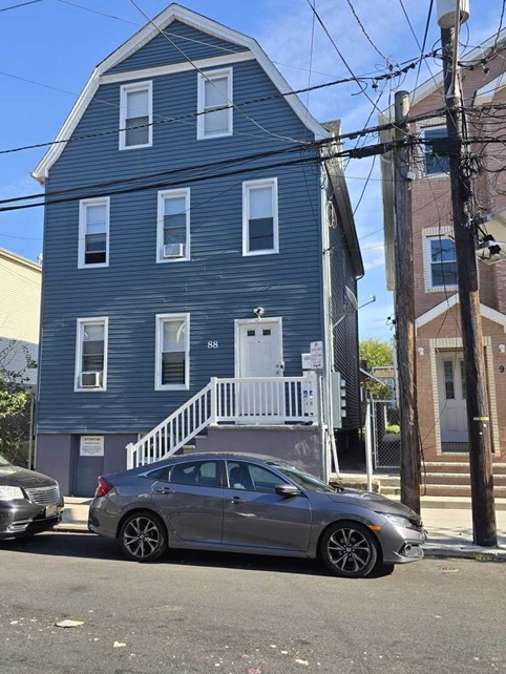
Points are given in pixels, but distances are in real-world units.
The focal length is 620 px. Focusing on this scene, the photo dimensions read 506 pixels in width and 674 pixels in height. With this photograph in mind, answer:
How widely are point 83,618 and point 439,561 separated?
198 inches

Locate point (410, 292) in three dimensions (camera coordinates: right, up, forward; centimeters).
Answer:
(251, 71, 998)

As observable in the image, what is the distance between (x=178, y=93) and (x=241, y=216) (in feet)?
12.8

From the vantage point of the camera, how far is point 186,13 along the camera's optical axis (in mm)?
15994

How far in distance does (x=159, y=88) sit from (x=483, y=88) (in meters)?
8.25

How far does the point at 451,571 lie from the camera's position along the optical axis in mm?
7710

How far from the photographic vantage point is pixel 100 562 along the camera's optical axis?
7826 millimetres

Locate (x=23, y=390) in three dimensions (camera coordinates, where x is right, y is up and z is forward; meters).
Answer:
(-6.62, -1.53, 17.54)

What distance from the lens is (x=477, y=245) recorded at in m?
9.98

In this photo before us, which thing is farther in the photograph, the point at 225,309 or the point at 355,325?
the point at 355,325

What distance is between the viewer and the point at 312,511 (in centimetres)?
742

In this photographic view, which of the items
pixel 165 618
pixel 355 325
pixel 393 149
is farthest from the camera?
pixel 355 325

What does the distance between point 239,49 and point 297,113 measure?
2470mm

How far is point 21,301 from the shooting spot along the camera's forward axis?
26.4m

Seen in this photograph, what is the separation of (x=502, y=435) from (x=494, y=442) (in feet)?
0.77

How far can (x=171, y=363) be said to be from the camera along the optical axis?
15200 millimetres

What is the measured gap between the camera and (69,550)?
8597mm

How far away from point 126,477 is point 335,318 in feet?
32.0

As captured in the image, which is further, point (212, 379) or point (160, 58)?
point (160, 58)

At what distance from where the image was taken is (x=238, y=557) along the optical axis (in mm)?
8054

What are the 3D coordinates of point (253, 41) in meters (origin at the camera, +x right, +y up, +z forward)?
(0.01, 7.41, 15.49)

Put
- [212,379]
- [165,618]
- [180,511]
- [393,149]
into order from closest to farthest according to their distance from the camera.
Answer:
1. [165,618]
2. [180,511]
3. [393,149]
4. [212,379]

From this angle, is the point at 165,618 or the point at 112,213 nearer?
the point at 165,618
